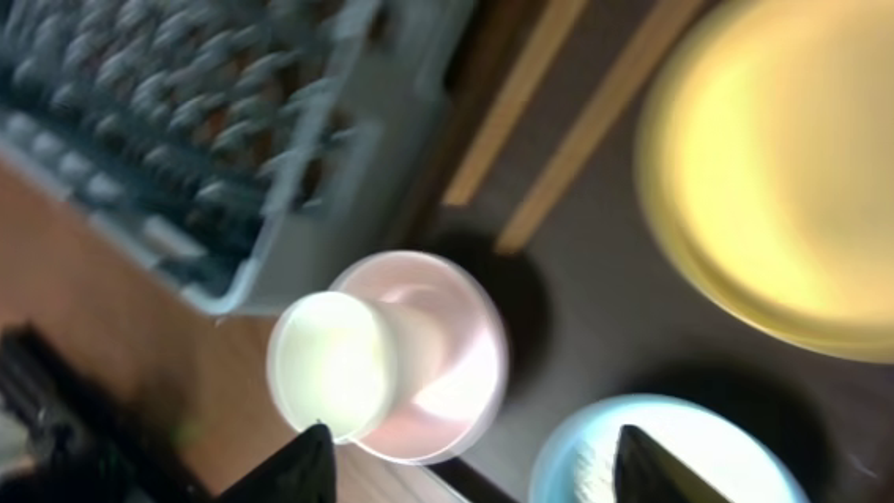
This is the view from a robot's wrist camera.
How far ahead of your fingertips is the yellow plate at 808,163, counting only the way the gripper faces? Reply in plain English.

The approach-axis offset between the TCP and the yellow plate at 808,163 is 18.6 centimeters.

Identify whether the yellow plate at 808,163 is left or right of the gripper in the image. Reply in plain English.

Relative to the gripper, the yellow plate at 808,163 is on the right.

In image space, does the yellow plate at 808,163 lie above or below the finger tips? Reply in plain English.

In the camera image, the yellow plate at 808,163 is above the finger tips.

